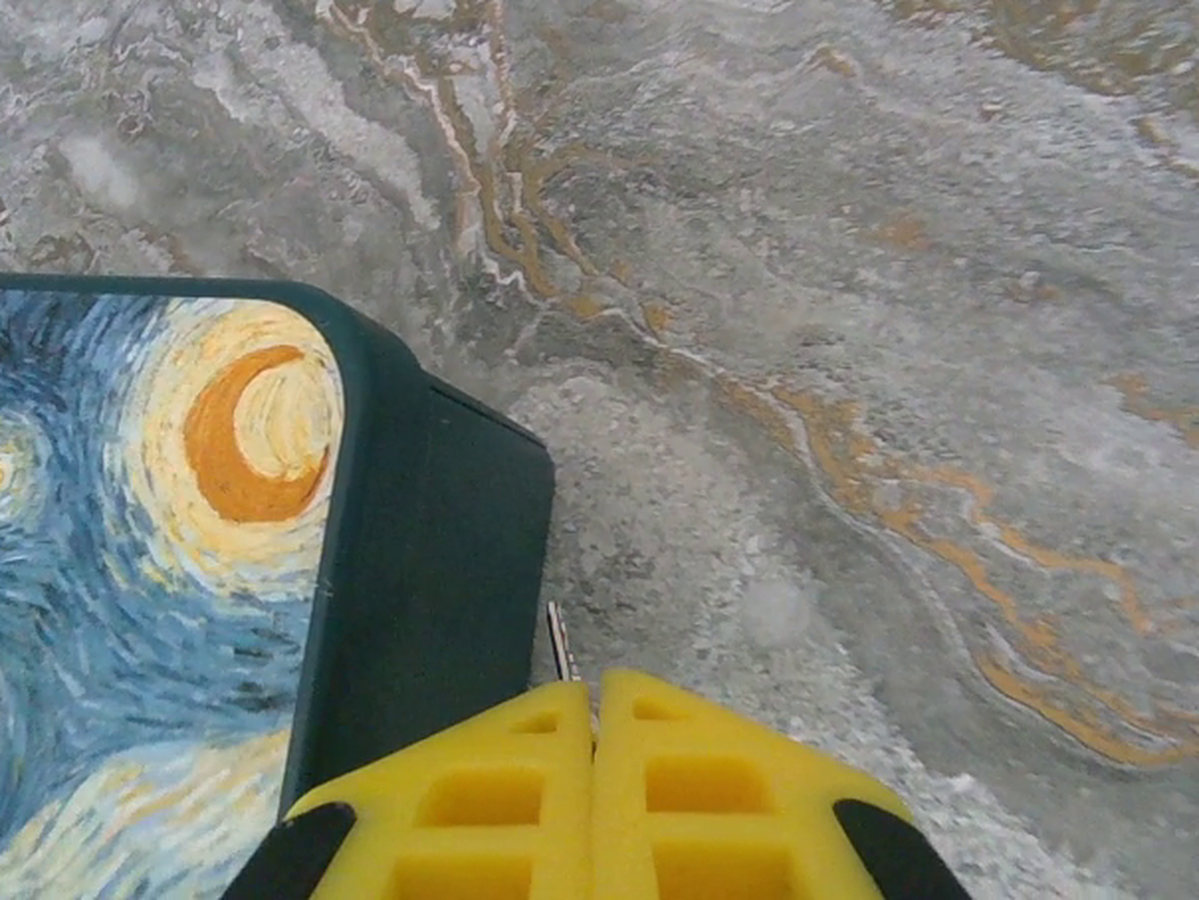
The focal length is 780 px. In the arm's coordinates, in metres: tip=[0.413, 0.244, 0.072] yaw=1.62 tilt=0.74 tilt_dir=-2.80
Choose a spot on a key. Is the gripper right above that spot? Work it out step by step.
Key: at (561, 643)
Where the gripper would land: (663, 683)
Error right in the picture: about -0.019 m
Error up in the picture: about 0.008 m
Picture right, in the arm's axes = (cos(yaw), sin(yaw)) = (cos(1.62), sin(1.62)) = (-0.049, 0.999)
Picture up, in the arm's axes = (-sin(yaw), cos(yaw)) = (-0.999, -0.049)
Move = error right * picture right + error up * picture up = -0.019 * (-0.049, 0.999) + 0.008 * (-0.999, -0.049) = (-0.007, -0.019) m
Target = tip + move = (0.413, 0.244) + (-0.007, -0.019) = (0.406, 0.225) m
Length of the move = sqrt((-0.007)^2 + (-0.019)^2) = 0.02025 m
Lined up (within 0.02 m)? 0.02025 >= 0.02, so no
